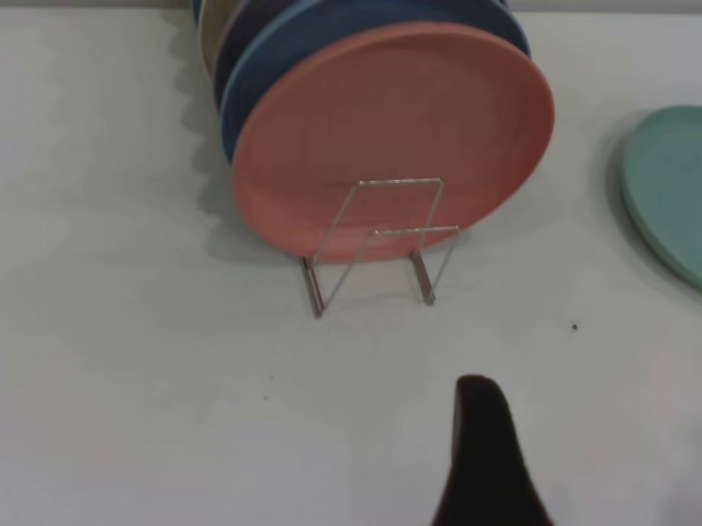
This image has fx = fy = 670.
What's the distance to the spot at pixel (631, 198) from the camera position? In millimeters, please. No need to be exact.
531 mm
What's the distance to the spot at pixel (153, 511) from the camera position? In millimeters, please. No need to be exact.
367 mm
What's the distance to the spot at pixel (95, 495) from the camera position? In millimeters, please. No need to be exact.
365 mm
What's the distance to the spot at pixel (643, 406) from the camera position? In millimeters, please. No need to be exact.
469 mm
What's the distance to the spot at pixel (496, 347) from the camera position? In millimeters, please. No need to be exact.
468 mm
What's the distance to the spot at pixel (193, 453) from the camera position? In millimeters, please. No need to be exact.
387 mm
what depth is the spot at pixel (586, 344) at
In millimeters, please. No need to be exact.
486 mm
